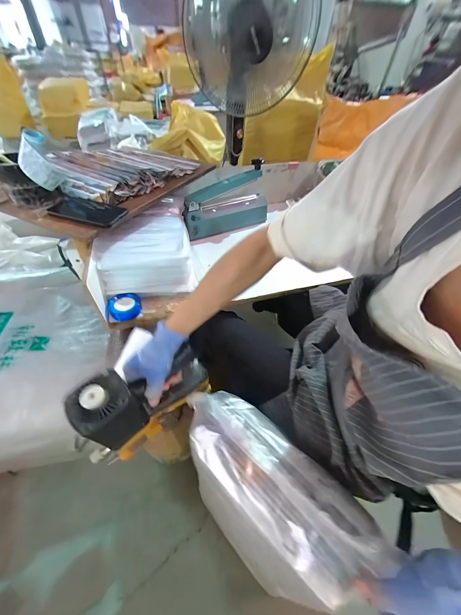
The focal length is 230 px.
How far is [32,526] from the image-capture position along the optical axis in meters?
0.609

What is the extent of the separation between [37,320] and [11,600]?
2.195 feet

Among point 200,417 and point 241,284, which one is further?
point 200,417

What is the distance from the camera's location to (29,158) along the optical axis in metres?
0.493

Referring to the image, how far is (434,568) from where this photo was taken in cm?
23.6

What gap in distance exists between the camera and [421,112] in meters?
0.169

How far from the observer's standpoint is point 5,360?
0.613 meters

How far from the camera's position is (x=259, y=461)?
0.355 m

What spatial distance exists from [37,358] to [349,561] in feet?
2.457

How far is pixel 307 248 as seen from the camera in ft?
0.940

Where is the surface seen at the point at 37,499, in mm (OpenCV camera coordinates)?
(-528, 524, 634)

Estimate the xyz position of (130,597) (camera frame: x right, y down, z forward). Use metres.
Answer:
(-0.238, 0.690, 0.553)

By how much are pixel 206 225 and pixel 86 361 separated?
20.58 inches

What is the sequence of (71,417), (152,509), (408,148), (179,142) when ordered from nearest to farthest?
(408,148) < (71,417) < (152,509) < (179,142)

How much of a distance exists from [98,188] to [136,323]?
343 mm

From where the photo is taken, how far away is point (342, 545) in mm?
284

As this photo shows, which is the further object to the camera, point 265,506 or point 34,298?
point 34,298

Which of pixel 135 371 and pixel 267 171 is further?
pixel 267 171

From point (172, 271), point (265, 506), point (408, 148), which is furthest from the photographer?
point (172, 271)

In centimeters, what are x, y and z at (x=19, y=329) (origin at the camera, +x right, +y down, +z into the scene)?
(-62.7, 6.4, 68.5)

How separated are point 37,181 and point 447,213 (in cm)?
71.9

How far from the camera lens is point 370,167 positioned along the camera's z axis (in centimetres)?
20.6

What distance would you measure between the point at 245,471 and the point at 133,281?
451 mm
